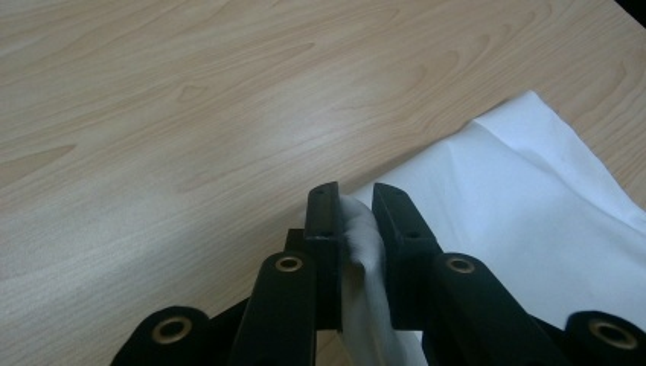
* **estimated depth of the spot at <153, 150>:** 20 cm
* **measured distance the spot at <34, 28> to the spot at <367, 41>:** 23 cm
* **range to the spot at <34, 28>:** 21 cm
* **estimated 3D distance, the spot at <153, 150> to the spot at <121, 84>:** 5 cm
* **measured distance the spot at <111, 101> to the spot at <433, 17>:** 27 cm
* **closer to camera (the spot at <433, 17> vs the spot at <121, 84>):** The spot at <121, 84>
* **measured depth of the spot at <367, 19>:** 28 cm
